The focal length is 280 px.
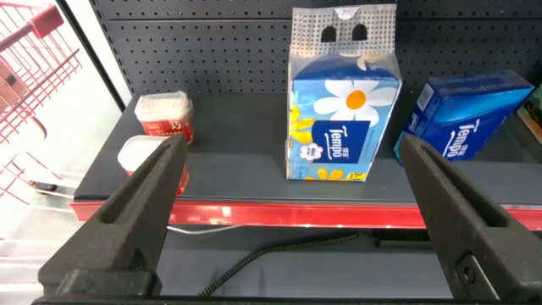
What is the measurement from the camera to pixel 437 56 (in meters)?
0.578

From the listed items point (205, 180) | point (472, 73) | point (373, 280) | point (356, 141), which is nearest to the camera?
point (356, 141)

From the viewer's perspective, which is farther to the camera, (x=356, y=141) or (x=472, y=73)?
(x=472, y=73)

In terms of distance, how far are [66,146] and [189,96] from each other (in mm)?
890

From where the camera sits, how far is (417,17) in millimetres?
526

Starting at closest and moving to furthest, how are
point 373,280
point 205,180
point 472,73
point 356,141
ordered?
point 356,141, point 205,180, point 472,73, point 373,280

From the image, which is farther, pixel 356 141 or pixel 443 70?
pixel 443 70

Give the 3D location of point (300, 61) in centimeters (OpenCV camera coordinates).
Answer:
(3.6, -11.5, 35.3)

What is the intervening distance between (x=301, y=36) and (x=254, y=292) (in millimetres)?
649

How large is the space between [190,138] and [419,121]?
15.87 inches

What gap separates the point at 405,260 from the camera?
76.6 cm

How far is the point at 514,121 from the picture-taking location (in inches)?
23.16

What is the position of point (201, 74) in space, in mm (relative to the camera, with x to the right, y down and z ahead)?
(-155, -173, 615)

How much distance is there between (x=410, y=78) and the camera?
0.612 meters

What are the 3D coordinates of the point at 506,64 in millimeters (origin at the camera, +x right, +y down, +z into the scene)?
(490, -183, 585)

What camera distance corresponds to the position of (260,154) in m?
0.525

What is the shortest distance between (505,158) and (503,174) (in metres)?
0.046

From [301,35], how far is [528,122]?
54.5 cm

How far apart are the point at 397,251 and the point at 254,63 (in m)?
0.637

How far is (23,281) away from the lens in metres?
0.871

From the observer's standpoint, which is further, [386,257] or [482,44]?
[386,257]

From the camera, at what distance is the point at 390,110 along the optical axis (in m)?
0.366

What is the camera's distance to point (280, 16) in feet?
1.728
